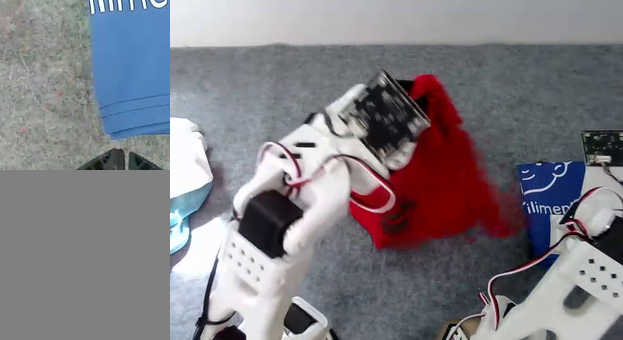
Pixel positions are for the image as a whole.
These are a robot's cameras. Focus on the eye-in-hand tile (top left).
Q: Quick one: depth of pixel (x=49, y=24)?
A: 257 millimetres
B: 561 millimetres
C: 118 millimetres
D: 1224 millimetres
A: A
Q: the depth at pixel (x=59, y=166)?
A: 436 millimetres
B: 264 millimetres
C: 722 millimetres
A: B
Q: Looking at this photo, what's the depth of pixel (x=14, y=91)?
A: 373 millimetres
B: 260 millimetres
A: B
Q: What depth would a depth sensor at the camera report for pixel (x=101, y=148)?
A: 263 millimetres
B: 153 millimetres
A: A
